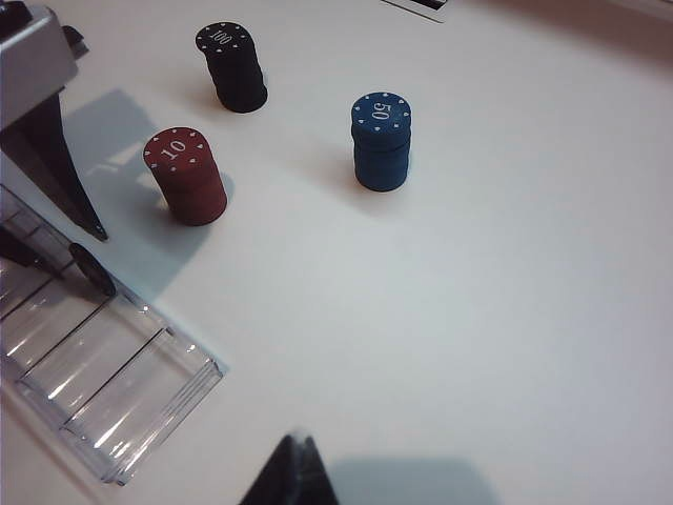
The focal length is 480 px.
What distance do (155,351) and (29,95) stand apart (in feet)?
0.52

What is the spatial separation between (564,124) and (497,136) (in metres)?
0.06

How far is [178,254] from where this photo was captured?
0.32 metres

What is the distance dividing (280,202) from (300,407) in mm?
146

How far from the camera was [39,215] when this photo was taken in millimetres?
341

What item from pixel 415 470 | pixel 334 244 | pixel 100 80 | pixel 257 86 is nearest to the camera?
pixel 415 470

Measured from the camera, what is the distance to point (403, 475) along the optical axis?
245mm

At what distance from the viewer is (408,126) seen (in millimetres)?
313

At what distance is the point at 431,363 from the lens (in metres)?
0.28

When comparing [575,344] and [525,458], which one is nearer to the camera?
[525,458]

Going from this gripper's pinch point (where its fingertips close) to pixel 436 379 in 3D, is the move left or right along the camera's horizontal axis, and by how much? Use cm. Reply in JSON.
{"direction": "right", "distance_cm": 6.2}

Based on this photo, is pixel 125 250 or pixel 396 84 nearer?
pixel 125 250

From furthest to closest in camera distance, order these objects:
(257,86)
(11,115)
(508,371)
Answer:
(257,86), (508,371), (11,115)

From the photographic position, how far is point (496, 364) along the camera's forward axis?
27.5 cm

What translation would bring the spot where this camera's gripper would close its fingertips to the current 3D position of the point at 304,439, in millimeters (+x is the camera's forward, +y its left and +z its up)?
(160, 11, -63)

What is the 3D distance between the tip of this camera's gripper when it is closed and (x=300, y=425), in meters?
0.17

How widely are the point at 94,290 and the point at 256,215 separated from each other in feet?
0.37

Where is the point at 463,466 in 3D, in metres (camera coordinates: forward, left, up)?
(0.246, -0.062, -0.110)

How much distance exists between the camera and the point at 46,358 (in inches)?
11.14

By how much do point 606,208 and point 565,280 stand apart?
0.228 ft

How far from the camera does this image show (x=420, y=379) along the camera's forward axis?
0.889ft

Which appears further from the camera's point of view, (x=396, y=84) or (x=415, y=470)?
(x=396, y=84)

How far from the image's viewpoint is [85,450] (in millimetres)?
255

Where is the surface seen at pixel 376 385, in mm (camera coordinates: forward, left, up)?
(270, -19, -76)

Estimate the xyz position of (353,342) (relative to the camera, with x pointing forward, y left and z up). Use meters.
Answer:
(0.284, -0.007, -0.054)

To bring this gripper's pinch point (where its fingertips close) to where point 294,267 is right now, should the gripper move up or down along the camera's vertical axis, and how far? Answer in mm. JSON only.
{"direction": "up", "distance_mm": 26}

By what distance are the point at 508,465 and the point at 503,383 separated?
0.04 metres
